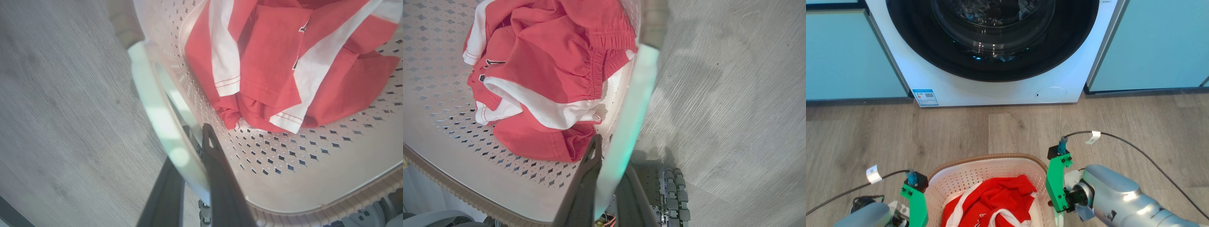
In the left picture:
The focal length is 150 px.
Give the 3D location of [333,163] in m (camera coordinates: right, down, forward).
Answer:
(0.134, 0.055, 0.150)

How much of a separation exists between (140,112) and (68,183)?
1.087 ft

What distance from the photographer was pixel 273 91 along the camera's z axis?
166 mm

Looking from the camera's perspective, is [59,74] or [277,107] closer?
[277,107]

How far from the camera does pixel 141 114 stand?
1.348 feet

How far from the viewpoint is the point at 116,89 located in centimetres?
39.1

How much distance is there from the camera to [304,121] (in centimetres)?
19.4

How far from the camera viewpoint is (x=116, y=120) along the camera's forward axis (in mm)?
412

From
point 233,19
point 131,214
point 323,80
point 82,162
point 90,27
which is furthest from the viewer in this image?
point 131,214

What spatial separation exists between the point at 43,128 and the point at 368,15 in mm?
658

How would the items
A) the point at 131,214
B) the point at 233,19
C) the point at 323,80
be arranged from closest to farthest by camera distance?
the point at 233,19 < the point at 323,80 < the point at 131,214

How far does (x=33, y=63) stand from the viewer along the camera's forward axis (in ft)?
1.187

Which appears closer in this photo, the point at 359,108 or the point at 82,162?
the point at 359,108

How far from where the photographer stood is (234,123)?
0.680ft

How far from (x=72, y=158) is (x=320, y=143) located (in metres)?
0.582

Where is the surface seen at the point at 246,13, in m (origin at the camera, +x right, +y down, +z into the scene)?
(0.044, -0.093, 0.147)

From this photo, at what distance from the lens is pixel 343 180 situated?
13.2 centimetres

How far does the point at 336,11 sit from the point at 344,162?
0.464 feet

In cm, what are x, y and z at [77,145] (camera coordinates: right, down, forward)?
(-34.7, 10.3, 42.3)

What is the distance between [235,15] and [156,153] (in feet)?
1.333

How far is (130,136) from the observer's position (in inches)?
16.77

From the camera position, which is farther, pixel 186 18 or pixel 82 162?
pixel 82 162

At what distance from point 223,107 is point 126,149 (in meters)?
0.359
